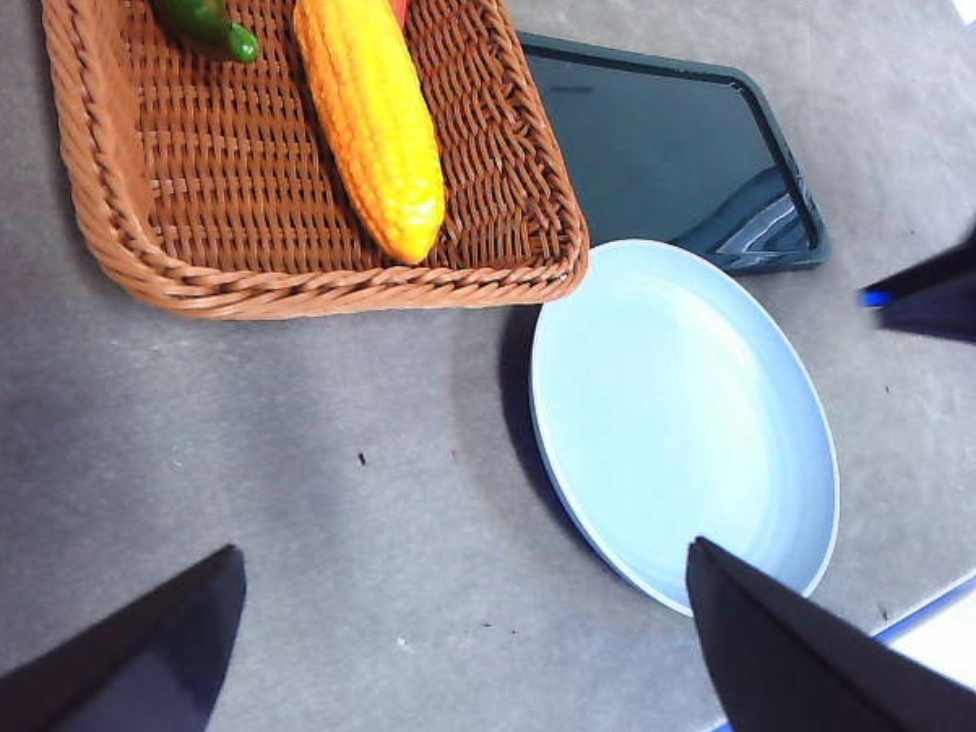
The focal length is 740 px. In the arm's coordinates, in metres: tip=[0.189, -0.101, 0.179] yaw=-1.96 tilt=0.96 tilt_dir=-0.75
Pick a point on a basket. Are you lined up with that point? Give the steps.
Basket: at (114, 237)
Spot straight below the gripper: (257, 682)
Gap right in the picture: about -0.072 m
Gap up in the picture: about 0.107 m
Picture right, in the arm's axes = (cos(yaw), sin(yaw)) = (cos(-1.96), sin(-1.96)) = (-0.379, -0.925)
Picture up, in the arm's axes = (-sin(yaw), cos(yaw)) = (0.925, -0.379)
Move = gap right * picture right + gap up * picture up = -0.072 * (-0.379, -0.925) + 0.107 * (0.925, -0.379) = (0.126, 0.026) m
New position = tip + move = (0.189, -0.101) + (0.126, 0.026) = (0.315, -0.075) m
Length of the move = sqrt(0.126^2 + 0.026^2) = 0.129 m
Lined up (within 0.02 m)? 0.129 >= 0.02, so no
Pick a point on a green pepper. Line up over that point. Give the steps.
Green pepper: at (207, 18)
Spot straight below the gripper: (257, 682)
Gap right in the picture: about -0.065 m
Gap up in the picture: about 0.232 m
Picture right, in the arm's axes = (cos(yaw), sin(yaw)) = (cos(-1.96), sin(-1.96)) = (-0.379, -0.925)
Picture up, in the arm's axes = (-sin(yaw), cos(yaw)) = (0.925, -0.379)
Move = gap right * picture right + gap up * picture up = -0.065 * (-0.379, -0.925) + 0.232 * (0.925, -0.379) = (0.239, -0.028) m
New position = tip + move = (0.189, -0.101) + (0.239, -0.028) = (0.428, -0.129) m
Length of the move = sqrt(0.239^2 + (-0.028)^2) = 0.241 m
Lined up already (within 0.02 m)? 0.241 >= 0.02, so no
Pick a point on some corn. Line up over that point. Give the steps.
Corn: at (371, 114)
Spot straight below the gripper: (257, 682)
Gap right in the picture: about 0.004 m
Gap up in the picture: about 0.212 m
Picture right, in the arm's axes = (cos(yaw), sin(yaw)) = (cos(-1.96), sin(-1.96)) = (-0.379, -0.925)
Picture up, in the arm's axes = (-sin(yaw), cos(yaw)) = (0.925, -0.379)
Move = gap right * picture right + gap up * picture up = 0.004 * (-0.379, -0.925) + 0.212 * (0.925, -0.379) = (0.195, -0.084) m
New position = tip + move = (0.189, -0.101) + (0.195, -0.084) = (0.384, -0.185) m
Length of the move = sqrt(0.195^2 + (-0.084)^2) = 0.212 m
Lined up already (within 0.02 m)? 0.212 >= 0.02, so no
